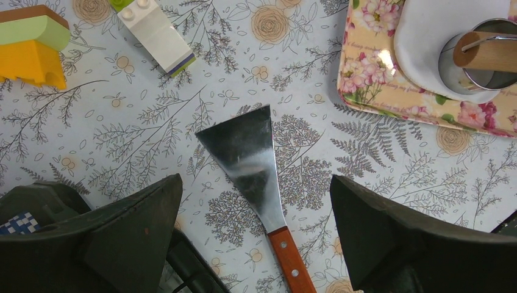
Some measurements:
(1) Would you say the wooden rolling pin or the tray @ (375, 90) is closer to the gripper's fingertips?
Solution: The tray
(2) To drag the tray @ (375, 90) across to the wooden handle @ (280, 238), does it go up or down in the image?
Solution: Down
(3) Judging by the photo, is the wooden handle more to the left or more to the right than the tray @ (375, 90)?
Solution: Left
